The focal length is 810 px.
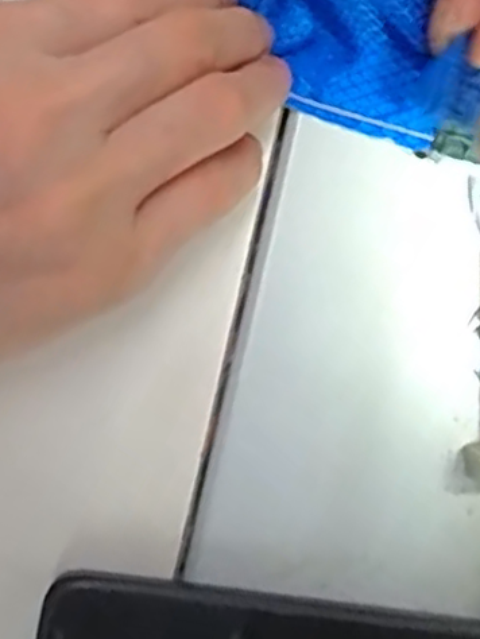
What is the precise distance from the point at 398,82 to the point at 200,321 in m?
0.087

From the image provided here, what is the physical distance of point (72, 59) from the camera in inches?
6.55

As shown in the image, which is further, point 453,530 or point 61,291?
point 453,530

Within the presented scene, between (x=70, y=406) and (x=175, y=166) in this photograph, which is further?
(x=70, y=406)

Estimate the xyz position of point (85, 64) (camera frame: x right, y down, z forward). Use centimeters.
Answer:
(-3.4, -5.6, 16.8)

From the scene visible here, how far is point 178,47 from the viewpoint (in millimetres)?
179

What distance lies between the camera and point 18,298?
175 mm

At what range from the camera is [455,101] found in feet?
0.728

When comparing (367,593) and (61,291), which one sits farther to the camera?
(367,593)

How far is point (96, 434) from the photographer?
215 millimetres

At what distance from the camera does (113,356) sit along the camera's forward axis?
0.217 meters

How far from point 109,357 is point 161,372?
0.014 metres

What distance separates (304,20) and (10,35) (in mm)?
98

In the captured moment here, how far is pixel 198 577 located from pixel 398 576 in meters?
0.051

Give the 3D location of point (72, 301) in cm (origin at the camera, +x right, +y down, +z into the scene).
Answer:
(-3.8, -0.4, 18.1)

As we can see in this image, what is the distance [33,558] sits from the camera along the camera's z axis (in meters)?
0.214

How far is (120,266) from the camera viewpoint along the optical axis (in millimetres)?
179

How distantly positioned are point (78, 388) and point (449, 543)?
10.4 cm

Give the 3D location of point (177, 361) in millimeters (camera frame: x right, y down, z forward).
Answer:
(-17, 11, 220)

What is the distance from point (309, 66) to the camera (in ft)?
0.736
